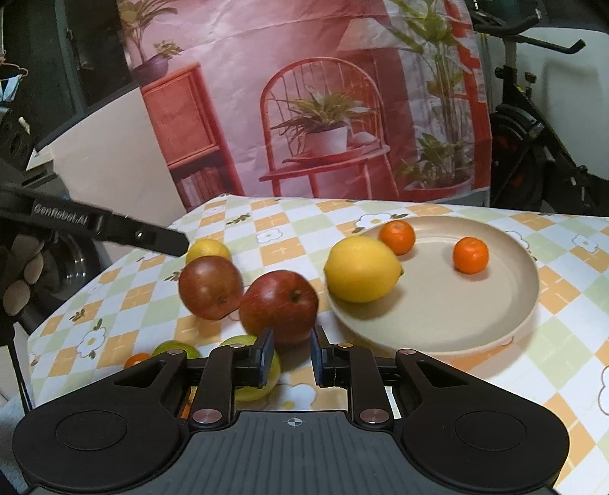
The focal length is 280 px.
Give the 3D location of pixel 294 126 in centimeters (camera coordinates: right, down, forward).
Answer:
(1.2, -44.4, 83.2)

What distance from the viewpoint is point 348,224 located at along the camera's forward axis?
392 mm

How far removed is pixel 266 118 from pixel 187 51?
1.150 feet

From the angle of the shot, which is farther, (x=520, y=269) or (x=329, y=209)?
(x=329, y=209)

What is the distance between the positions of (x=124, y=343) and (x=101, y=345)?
1.80 inches

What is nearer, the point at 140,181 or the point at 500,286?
the point at 500,286

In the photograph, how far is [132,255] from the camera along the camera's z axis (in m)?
0.53

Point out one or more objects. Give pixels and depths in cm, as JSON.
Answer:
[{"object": "pink printed backdrop", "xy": [305, 95], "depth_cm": 78.2}]

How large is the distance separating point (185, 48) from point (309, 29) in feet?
1.28

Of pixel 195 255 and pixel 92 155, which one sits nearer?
pixel 195 255

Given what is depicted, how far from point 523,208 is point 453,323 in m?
1.20

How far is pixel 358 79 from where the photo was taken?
2.514ft

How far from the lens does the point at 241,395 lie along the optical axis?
6.85 inches

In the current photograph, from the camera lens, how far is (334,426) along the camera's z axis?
0.05 meters

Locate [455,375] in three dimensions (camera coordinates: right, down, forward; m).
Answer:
(0.047, 0.032, 0.068)

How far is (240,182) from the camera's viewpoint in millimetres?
899

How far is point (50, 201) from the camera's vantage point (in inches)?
4.34

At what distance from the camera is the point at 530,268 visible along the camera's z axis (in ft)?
0.60
